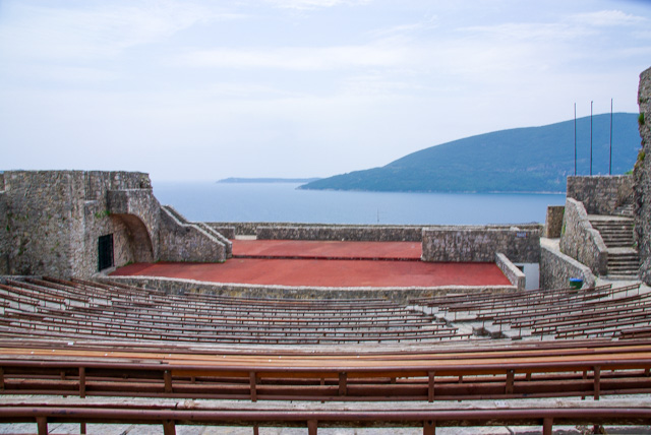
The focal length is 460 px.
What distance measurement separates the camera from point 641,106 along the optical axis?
15984 millimetres

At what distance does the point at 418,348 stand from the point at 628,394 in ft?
11.4

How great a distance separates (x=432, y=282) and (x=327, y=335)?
9177mm

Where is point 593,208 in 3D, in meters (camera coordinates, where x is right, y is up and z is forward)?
(12.34, 0.40, 21.06)

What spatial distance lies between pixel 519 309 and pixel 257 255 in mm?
14158

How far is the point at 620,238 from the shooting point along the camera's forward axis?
17.5 metres

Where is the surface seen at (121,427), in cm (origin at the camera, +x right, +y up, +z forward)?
(-195, -200, 436)

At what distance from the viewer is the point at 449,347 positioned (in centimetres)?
762

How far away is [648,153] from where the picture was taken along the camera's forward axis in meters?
15.0

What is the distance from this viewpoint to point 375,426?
3314 mm

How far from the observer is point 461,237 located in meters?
21.5

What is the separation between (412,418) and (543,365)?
62.9 inches

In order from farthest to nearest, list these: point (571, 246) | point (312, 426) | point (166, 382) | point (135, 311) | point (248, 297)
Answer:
1. point (571, 246)
2. point (248, 297)
3. point (135, 311)
4. point (166, 382)
5. point (312, 426)

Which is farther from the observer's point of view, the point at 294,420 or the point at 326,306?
the point at 326,306

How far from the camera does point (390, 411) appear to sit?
3.24 meters

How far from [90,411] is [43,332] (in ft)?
22.4

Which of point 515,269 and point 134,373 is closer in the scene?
point 134,373

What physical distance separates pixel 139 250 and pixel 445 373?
815 inches

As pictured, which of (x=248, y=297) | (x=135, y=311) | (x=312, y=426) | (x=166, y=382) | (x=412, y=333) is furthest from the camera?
(x=248, y=297)

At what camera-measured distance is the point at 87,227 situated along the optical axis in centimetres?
1781

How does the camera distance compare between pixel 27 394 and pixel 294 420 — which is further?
pixel 27 394

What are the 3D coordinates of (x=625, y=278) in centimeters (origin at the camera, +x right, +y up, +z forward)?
(987, -203, 1506)

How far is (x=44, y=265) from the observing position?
16.5 m
